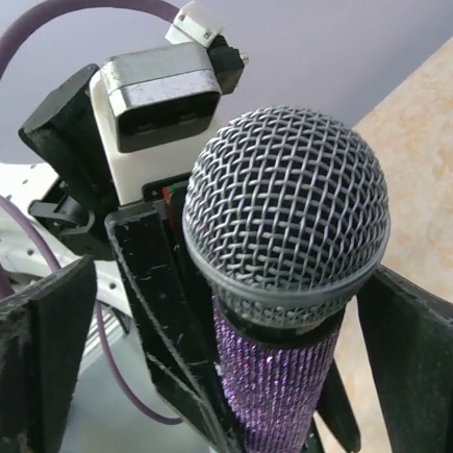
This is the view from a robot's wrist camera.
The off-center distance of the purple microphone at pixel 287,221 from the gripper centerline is 0.015 m right.
